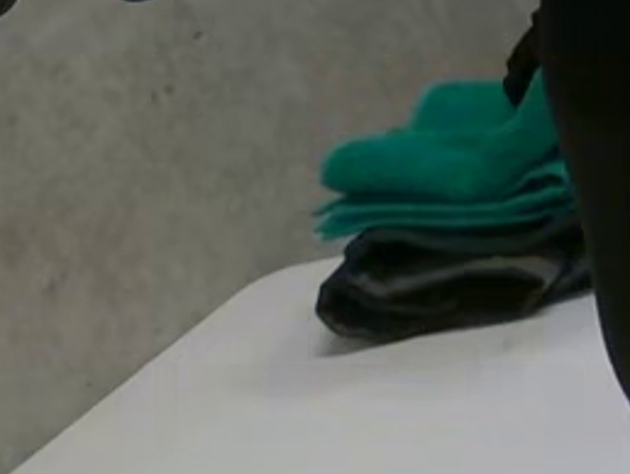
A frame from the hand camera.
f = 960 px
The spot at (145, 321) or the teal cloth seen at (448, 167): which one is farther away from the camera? spot at (145, 321)
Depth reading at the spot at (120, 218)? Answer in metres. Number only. 0.874
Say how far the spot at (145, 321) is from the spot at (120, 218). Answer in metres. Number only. 0.097
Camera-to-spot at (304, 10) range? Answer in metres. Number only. 1.134
